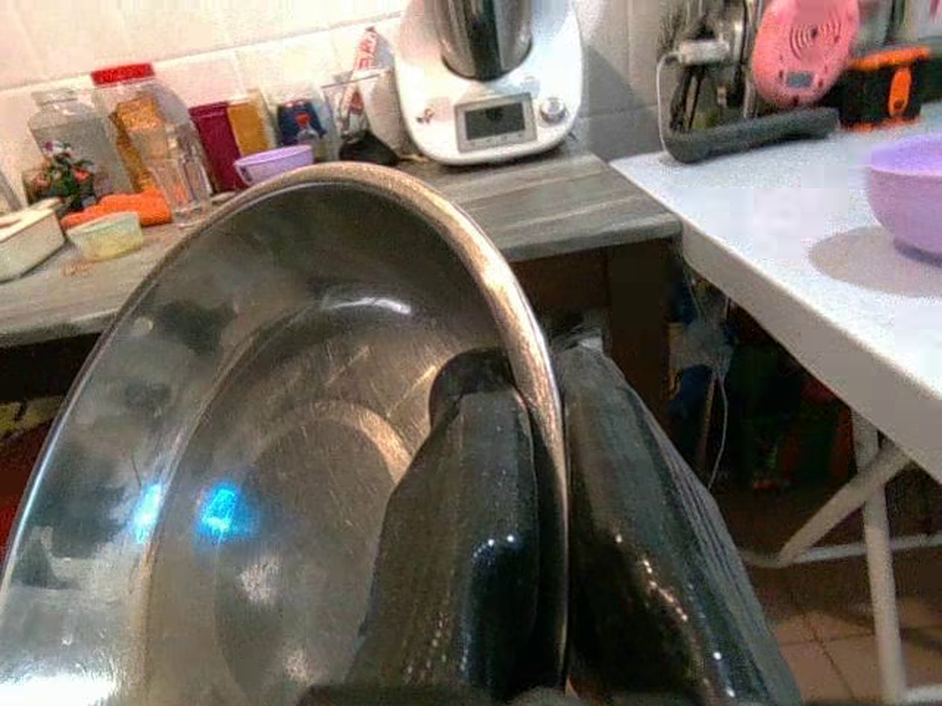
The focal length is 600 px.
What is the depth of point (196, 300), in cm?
16.5
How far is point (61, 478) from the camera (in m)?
0.167
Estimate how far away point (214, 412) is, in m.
0.178
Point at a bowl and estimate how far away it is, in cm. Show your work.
Pixel: (256, 168)
Edges: (240, 173), (312, 151)
Size in the image = √((312 − 240)² + (173 − 151)²) = 75 px
Physical size ≈ 12.2 cm
Distance = focal length × physical size / size in the image = 600 × 12.2 / 75 = 97.6 cm
